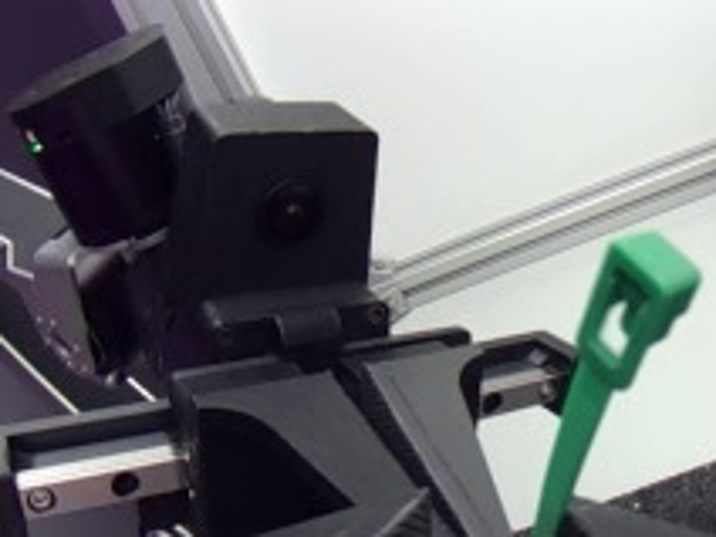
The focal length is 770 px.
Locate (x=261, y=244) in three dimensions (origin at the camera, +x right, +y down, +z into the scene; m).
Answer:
(-0.024, -0.006, 0.192)

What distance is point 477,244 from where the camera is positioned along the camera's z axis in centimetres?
77.5

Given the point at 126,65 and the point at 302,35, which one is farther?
the point at 302,35

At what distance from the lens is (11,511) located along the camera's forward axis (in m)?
0.150

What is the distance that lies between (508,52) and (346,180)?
567 mm

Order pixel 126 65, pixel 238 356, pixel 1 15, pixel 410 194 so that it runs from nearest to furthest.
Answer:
pixel 238 356 < pixel 126 65 < pixel 410 194 < pixel 1 15

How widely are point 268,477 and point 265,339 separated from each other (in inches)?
1.39

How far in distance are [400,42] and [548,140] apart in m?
0.179

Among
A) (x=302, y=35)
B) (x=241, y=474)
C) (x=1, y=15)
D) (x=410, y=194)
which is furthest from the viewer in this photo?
(x=1, y=15)

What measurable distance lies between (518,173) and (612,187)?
0.097 m

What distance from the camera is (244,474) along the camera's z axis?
0.159 metres

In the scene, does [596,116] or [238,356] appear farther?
[596,116]

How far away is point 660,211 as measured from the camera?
28.52 inches

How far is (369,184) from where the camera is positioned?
196 mm

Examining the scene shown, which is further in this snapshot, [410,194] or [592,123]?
[410,194]

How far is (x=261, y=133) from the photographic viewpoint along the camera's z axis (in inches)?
7.10

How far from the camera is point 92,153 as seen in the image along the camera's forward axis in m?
0.220

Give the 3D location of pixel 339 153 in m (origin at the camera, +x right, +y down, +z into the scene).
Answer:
(-0.005, -0.028, 0.189)

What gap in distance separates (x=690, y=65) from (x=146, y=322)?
632 mm

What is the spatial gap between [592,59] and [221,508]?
65.3 centimetres

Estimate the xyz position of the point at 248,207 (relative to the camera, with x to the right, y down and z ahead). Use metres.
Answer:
(-0.027, -0.015, 0.187)

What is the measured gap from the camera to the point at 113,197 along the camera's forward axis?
0.749ft

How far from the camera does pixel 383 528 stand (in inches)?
3.04
